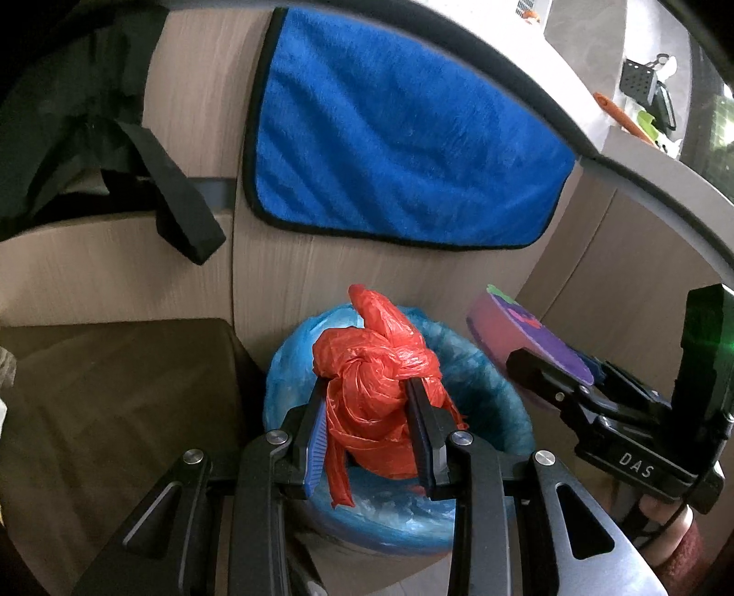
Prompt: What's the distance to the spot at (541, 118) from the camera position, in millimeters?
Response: Around 210 millimeters.

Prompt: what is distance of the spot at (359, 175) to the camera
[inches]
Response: The spot at (359, 175) sits about 7.4 inches away.

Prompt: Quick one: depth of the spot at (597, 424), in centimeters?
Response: Around 8.3 centimeters.

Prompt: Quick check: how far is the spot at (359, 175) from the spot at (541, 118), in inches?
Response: roughly 8.8 inches

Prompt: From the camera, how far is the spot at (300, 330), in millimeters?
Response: Estimated at 232 millimeters.

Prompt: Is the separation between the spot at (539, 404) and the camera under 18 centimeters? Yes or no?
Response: yes

